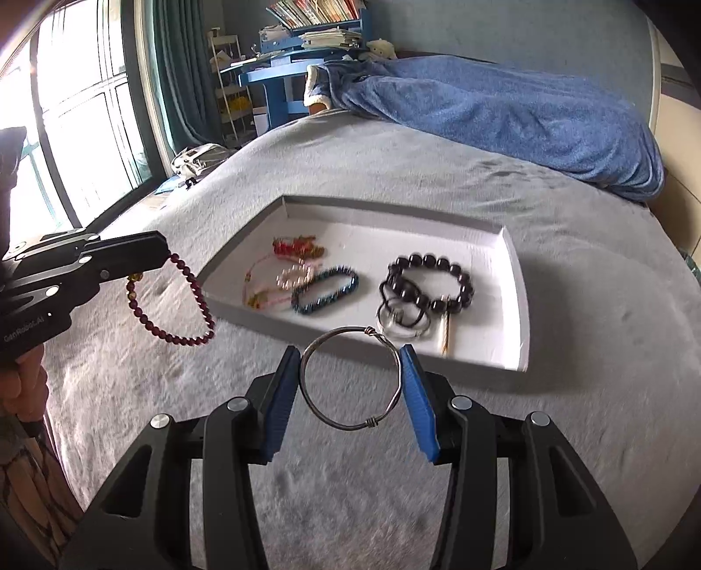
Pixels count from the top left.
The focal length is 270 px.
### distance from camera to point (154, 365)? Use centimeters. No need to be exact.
20 cm

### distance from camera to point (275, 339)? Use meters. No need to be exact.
0.22 m

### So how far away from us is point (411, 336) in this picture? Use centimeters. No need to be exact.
22 cm

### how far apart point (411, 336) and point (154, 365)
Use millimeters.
240 mm

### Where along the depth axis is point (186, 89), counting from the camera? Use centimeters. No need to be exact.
123 cm

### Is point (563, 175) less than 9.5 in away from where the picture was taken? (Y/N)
N

